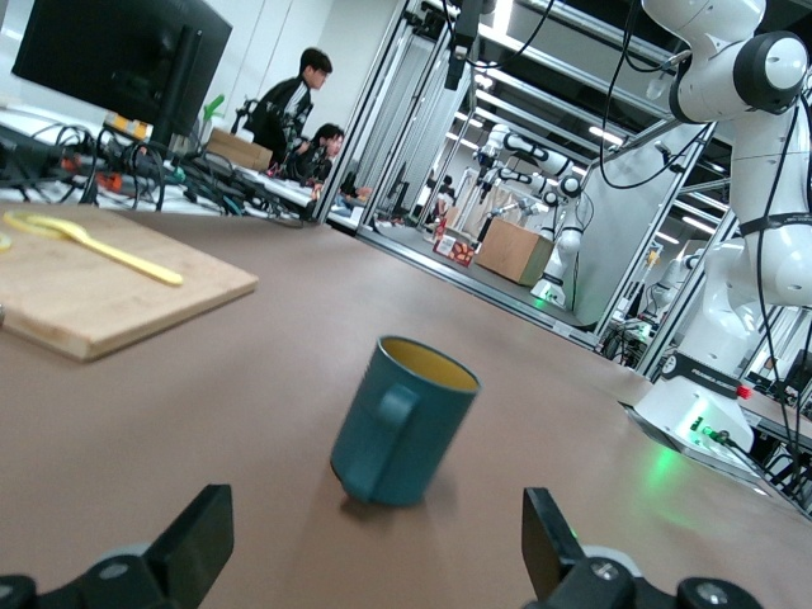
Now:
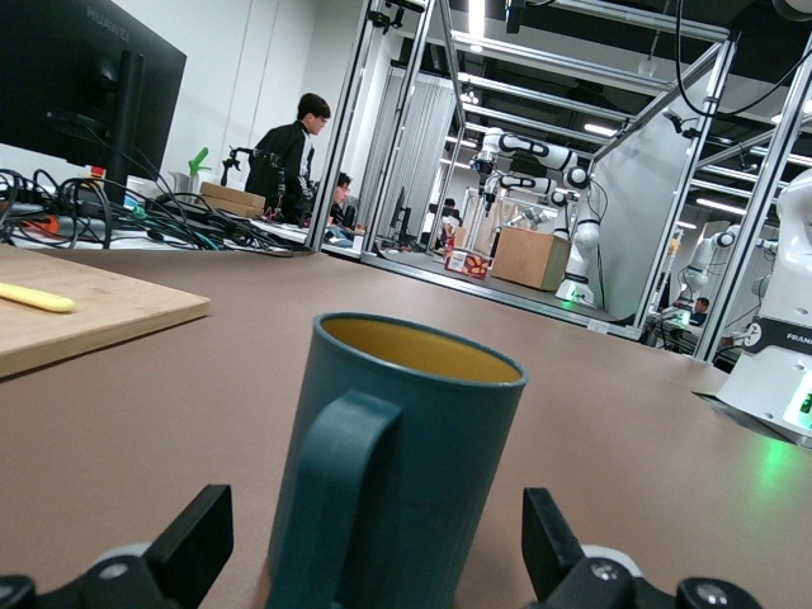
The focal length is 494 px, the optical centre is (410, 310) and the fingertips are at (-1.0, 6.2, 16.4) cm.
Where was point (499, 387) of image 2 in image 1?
[465, 393]
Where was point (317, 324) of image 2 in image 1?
[378, 341]
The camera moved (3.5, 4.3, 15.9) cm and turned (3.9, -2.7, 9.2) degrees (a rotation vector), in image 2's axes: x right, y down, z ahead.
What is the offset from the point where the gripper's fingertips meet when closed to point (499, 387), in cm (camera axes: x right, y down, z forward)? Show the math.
Same point in image 1: (465, 393)
Lens distortion: small
Without the rotation = (465, 393) rotated by (-3.9, 2.7, -9.2) degrees = (505, 417)
Parallax in y = 417 - 387 = 30 px
Pixels from centre = 417 - 310 = 107 px
Depth = (focal length * move down - pixels from centre * move ahead) / parallax = (494 * 4.3 - 107 * 15.9) / 30 = (2124.2 - 1701.3) / 30 = 422.9 / 30 = 14.1 cm
Right of the camera = (x - centre x) * depth / focal length = (499 - 410) * 14.1 / 494 = 2.5 cm
Down from the camera = (y - centre y) * depth / focal length = (387 - 310) * 14.1 / 494 = 2.2 cm
From the fingertips = (right, down, depth) - fingertips = (2.5, 2.2, 14.1) - (-1.0, 6.2, 16.4) = (3.5, -4.0, -2.3) cm
Is that point where the fingertips would close? no
